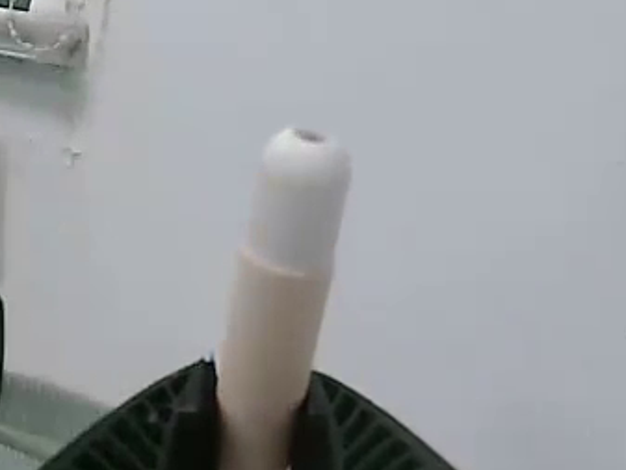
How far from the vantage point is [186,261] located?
52.6 centimetres

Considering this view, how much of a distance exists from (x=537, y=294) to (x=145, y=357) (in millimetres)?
267

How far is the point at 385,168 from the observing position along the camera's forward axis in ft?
1.452

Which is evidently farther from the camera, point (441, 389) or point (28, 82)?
point (28, 82)

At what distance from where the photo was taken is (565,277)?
1.290 ft

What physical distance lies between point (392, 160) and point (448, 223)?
1.80 inches

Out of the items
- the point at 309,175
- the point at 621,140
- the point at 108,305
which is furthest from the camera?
the point at 108,305

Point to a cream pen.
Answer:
(281,277)

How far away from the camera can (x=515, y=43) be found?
400 mm

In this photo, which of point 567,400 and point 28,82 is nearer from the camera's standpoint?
point 567,400

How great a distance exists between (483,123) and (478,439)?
15.8 cm

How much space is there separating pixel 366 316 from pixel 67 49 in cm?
28.1

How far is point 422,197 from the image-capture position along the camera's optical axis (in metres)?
0.432

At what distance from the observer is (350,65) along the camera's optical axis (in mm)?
450

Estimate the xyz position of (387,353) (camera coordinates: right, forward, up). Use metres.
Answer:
(0.040, 0.449, -0.064)

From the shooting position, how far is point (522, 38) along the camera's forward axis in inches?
15.66

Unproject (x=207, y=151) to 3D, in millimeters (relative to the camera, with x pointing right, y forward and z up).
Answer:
(-65, 510, 51)

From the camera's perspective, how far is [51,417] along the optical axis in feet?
1.871
